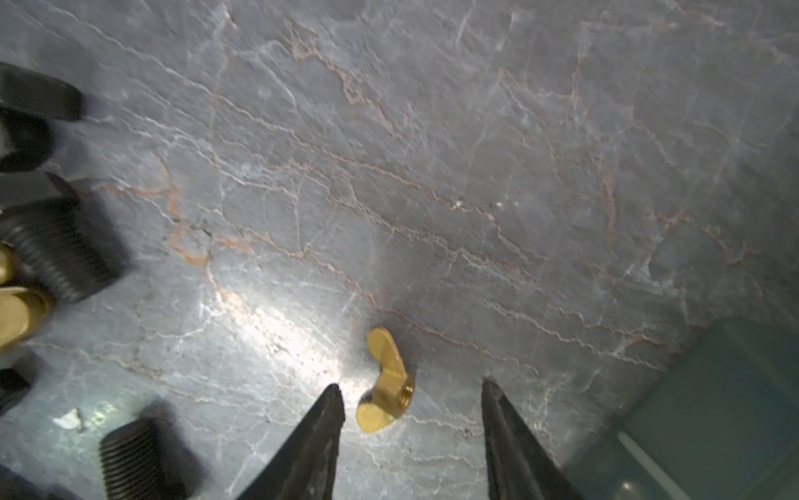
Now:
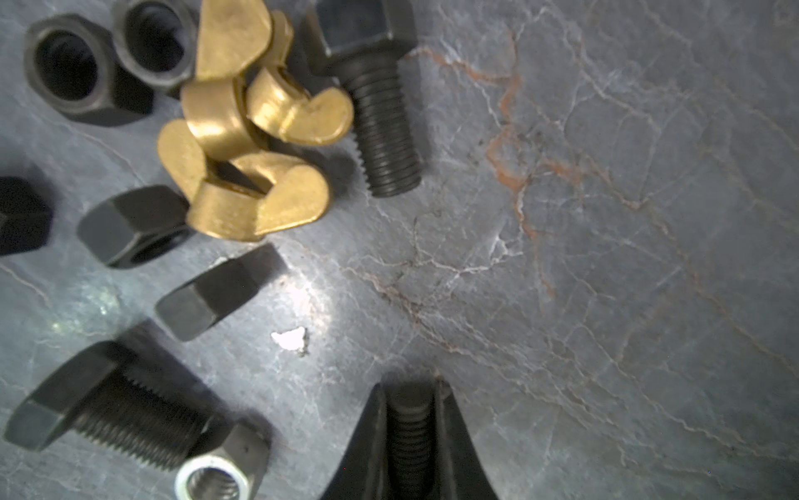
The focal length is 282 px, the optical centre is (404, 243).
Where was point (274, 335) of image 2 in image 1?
[54, 420]
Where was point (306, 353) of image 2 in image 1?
[84, 428]
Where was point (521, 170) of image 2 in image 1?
[201, 250]
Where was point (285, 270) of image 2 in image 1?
[48, 367]
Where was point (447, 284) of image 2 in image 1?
[176, 349]
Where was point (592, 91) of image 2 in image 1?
[233, 181]
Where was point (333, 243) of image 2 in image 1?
[78, 338]
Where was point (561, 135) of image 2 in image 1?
[222, 218]
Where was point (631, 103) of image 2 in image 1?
[266, 183]
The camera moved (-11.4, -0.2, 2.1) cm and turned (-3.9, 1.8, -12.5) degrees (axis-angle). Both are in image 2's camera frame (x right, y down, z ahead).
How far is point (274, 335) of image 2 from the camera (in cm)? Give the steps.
In image 1: (54, 420)
Lens distortion: small, but non-square pixels can throw off triangulation
Estimated depth ≈ 9.3 cm
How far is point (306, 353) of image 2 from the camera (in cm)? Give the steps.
In image 1: (84, 428)
Lens distortion: small, but non-square pixels can throw off triangulation
Estimated depth ≈ 9.4 cm
